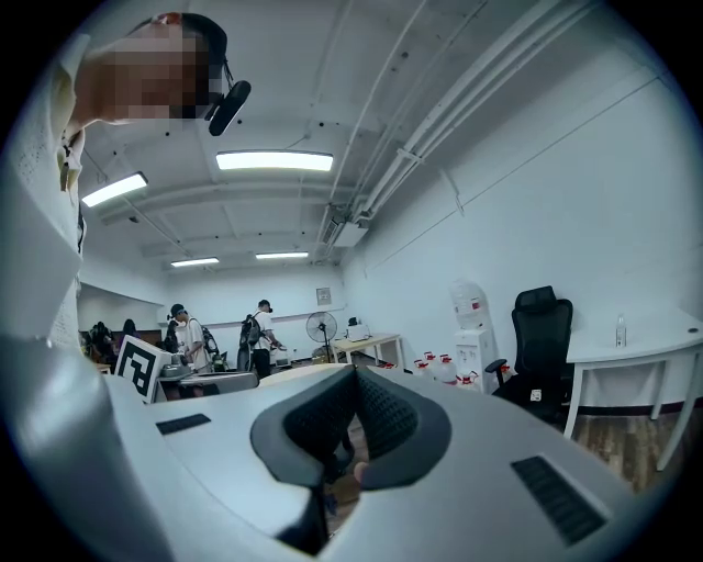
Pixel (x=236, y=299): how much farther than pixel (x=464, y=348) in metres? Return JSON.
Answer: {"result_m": 3.30}
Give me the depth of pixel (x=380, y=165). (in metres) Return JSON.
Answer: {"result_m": 2.62}
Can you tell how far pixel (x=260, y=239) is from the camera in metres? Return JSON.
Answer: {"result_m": 4.27}
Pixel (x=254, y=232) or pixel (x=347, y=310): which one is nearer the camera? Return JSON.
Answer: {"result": "pixel (x=254, y=232)"}
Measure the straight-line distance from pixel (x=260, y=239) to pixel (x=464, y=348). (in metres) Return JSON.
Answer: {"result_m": 5.11}
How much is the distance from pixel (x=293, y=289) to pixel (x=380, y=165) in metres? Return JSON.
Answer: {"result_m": 4.65}
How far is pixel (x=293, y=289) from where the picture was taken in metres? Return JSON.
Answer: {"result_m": 5.66}
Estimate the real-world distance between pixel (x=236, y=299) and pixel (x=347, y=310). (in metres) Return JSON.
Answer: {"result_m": 3.93}
